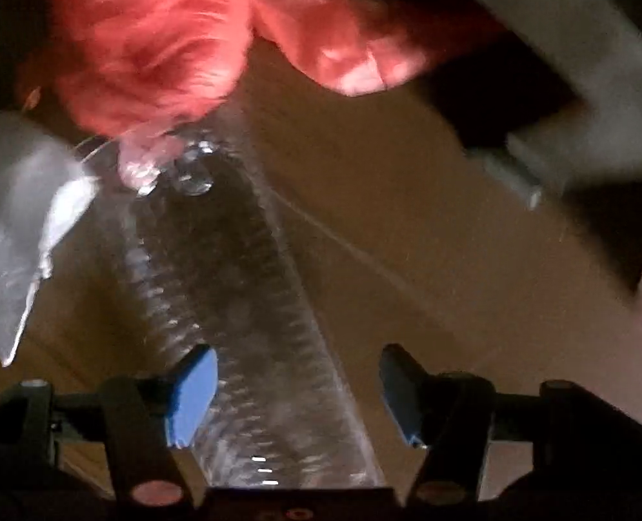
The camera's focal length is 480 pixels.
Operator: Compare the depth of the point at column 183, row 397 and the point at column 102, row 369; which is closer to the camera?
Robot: I'd say the point at column 183, row 397.
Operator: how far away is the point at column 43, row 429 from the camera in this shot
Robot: I'd estimate 6.8 cm.
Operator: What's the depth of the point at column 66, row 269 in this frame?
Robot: 17.6 cm.
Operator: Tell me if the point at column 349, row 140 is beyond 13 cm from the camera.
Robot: yep
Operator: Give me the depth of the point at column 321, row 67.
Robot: That's 16.6 cm.
